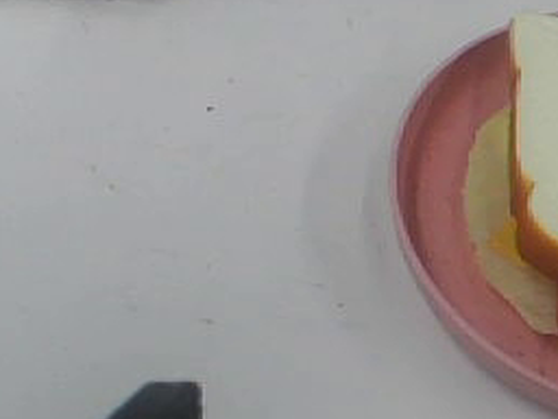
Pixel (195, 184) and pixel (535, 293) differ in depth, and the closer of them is pixel (535, 293).
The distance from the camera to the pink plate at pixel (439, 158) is 44.3 cm.
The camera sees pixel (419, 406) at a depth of 39.7 cm.
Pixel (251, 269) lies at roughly 44.1 cm from the camera.
